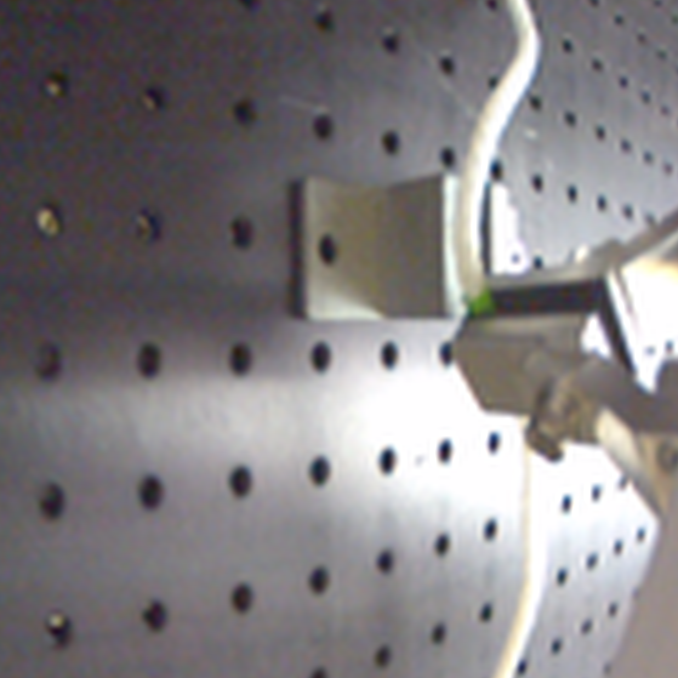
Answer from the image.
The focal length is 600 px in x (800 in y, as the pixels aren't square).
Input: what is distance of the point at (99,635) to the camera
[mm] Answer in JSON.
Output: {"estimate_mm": 132}
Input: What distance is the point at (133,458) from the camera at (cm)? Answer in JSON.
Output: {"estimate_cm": 14}
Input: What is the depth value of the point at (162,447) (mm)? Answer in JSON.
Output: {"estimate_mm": 142}
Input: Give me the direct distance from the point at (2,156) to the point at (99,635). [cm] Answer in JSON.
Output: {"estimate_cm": 9}
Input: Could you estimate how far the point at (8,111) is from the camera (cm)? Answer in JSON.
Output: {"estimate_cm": 12}
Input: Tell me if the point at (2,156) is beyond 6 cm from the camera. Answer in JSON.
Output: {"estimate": true}
